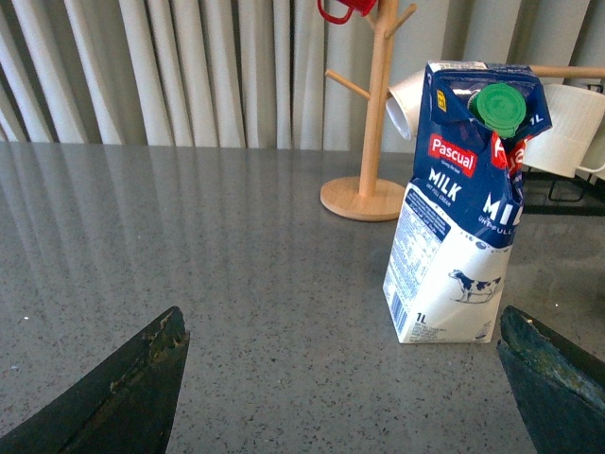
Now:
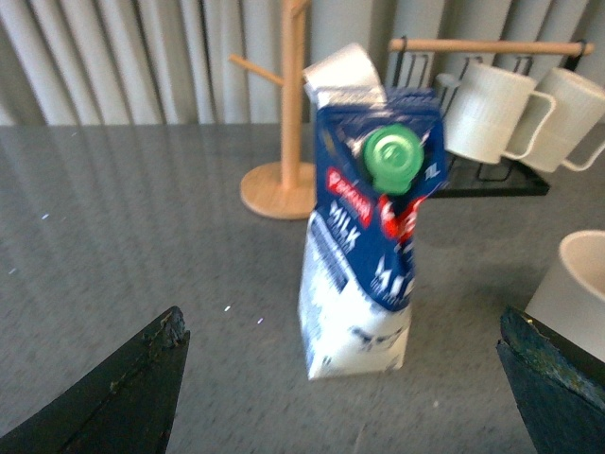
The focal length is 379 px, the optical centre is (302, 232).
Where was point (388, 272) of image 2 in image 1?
[496, 204]
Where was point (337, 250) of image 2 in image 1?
[437, 207]
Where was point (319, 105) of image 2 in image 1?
[433, 71]
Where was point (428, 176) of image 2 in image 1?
[533, 123]
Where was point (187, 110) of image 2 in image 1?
[267, 136]
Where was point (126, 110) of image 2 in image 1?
[215, 133]
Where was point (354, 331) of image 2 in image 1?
[454, 276]
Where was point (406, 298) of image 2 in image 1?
[513, 230]
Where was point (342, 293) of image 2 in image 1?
[444, 241]
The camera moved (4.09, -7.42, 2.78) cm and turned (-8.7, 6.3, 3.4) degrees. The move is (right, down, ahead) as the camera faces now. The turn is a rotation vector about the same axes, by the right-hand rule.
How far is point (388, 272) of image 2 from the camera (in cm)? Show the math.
Match in image 1: (496, 204)
Lens distortion: small
Corrected for the turn = (496, 204) rotated by (8.7, -6.3, -3.4) degrees = (446, 138)
Disparity in y = 138 − 272 = -134 px
Pixels from centre = 138 − 232 = -94 px
Depth = (focal length × move down − pixels from centre × move ahead) ÷ disparity = (379 × (-7.42) − (-94) × 2.78) ÷ (-134) = (-2812.18 − (-261.32)) ÷ (-134) = -2550.86 ÷ (-134) = 19.0 cm
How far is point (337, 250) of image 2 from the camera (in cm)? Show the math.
Match in image 1: (437, 207)
Lens distortion: small
Corrected for the turn = (437, 207) rotated by (8.7, -6.3, -3.4) degrees = (391, 143)
Disparity in y = 143 − 250 = -107 px
Pixels from centre = 143 − 232 = -89 px
Depth = (focal length × move down − pixels from centre × move ahead) ÷ disparity = (379 × (-7.42) − (-89) × 2.78) ÷ (-107) = (-2812.18 − (-247.42)) ÷ (-107) = -2564.76 ÷ (-107) = 24.0 cm
